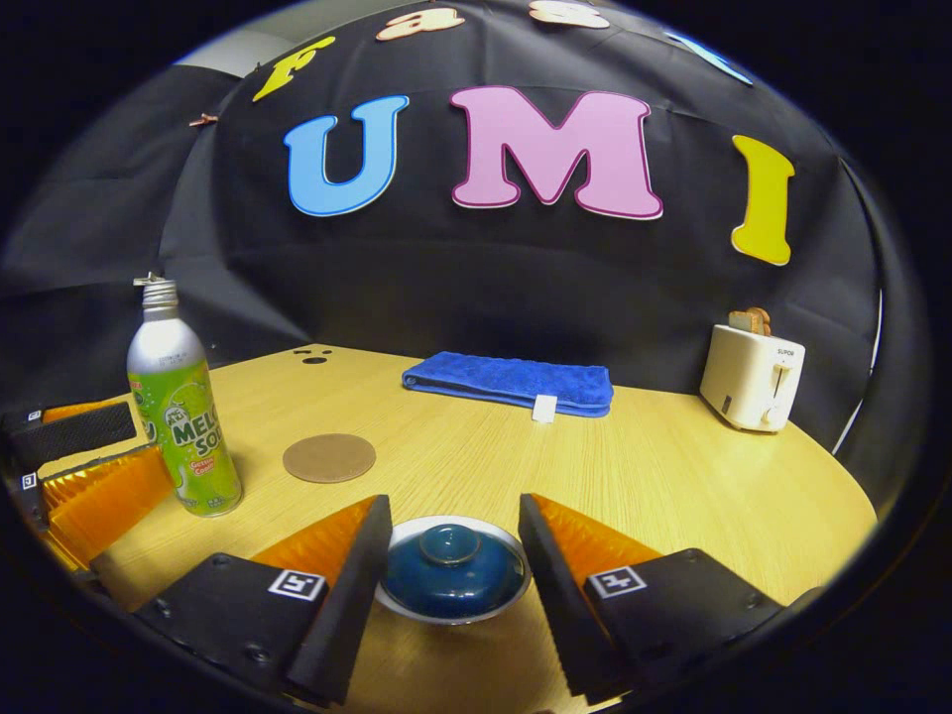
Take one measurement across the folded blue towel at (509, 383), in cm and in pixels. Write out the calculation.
Actual size ≈ 36.3 cm
Edges: (403, 374), (612, 393)
Apparent size = √((612 − 403)² + (393 − 374)²) = 210 px
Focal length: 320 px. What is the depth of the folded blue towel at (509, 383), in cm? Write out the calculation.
Depth = focal length × actual size ÷ apparent size = 320 × 36.3 ÷ 210 = 55.3 cm
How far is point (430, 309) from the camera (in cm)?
65.3
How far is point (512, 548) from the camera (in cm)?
12.5
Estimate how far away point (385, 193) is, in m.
0.547
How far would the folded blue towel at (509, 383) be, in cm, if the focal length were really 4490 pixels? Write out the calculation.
Depth = focal length × actual size ÷ apparent size = 4490 × 36.3 ÷ 210 = 776.1 cm
